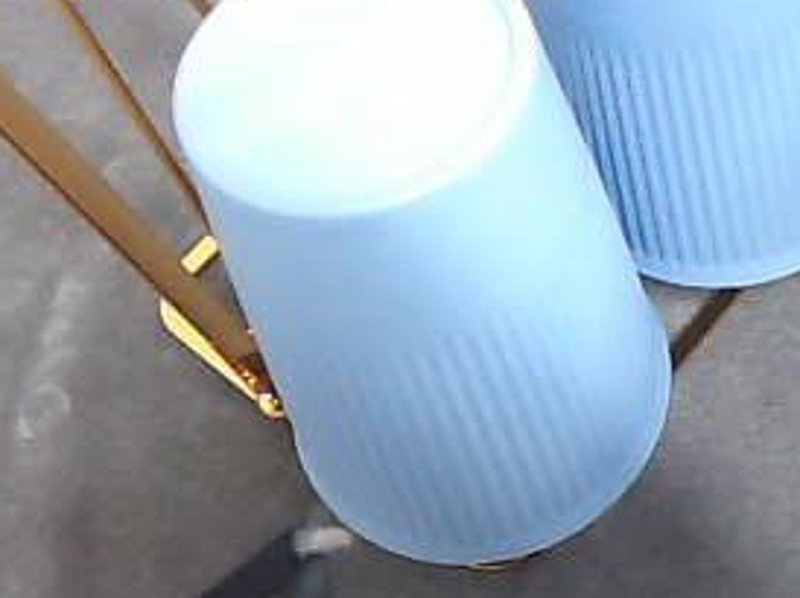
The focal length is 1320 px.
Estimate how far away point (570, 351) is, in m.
0.230
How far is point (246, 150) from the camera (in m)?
0.199
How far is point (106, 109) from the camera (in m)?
0.398
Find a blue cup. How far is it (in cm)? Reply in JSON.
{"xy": [462, 336], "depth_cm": 21.3}
